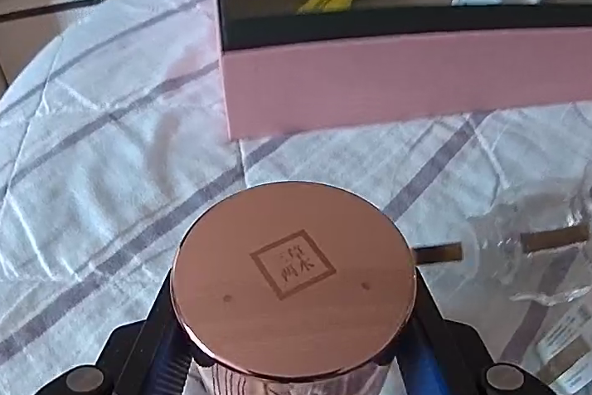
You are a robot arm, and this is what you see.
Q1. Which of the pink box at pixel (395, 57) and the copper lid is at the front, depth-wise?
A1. the copper lid

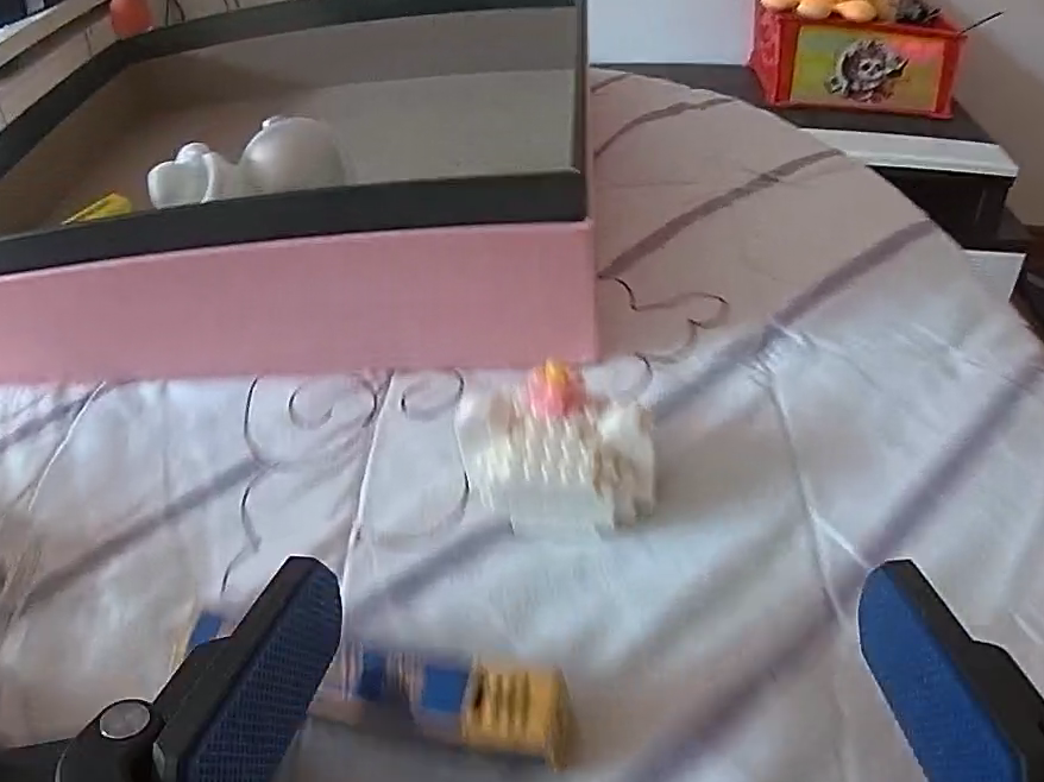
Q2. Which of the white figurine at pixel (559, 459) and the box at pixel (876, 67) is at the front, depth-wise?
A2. the white figurine

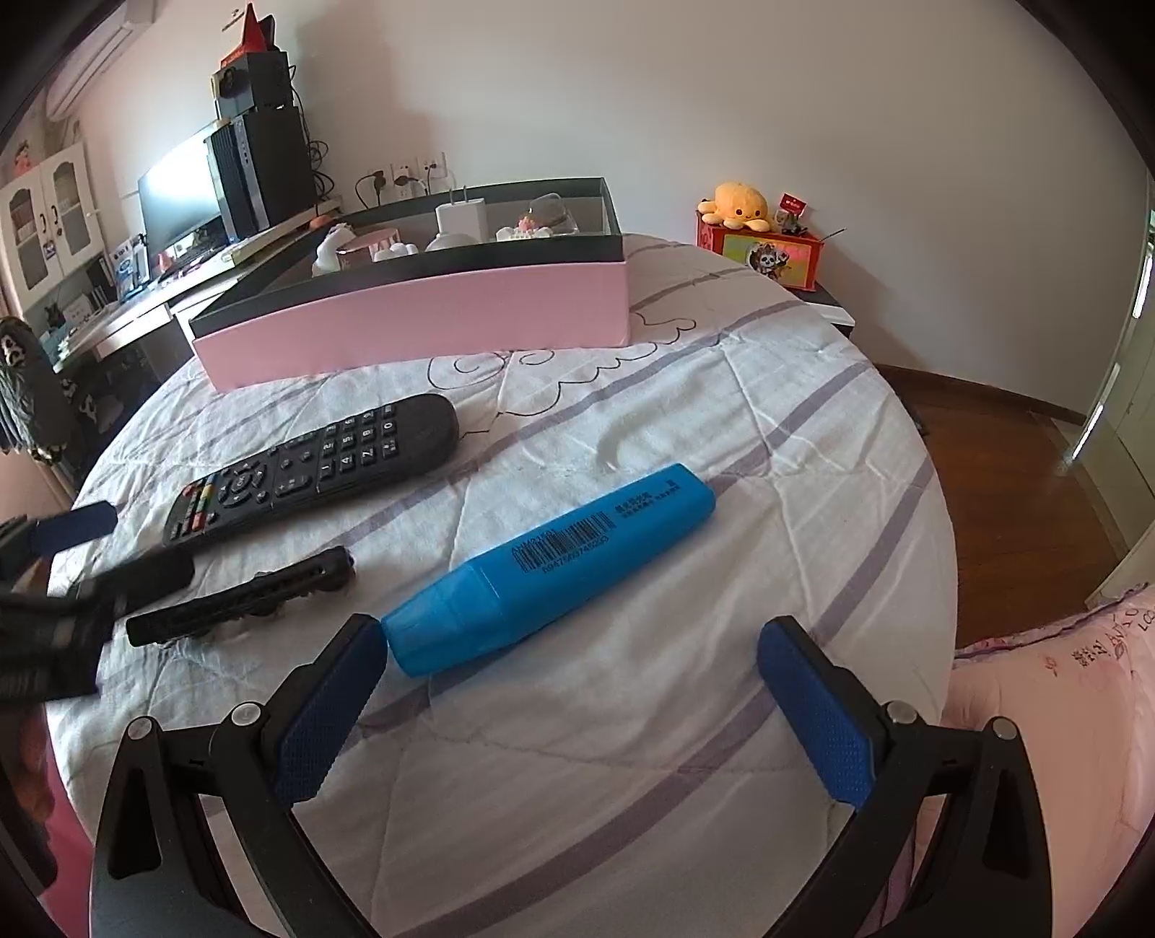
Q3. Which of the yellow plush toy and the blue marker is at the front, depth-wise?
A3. the blue marker

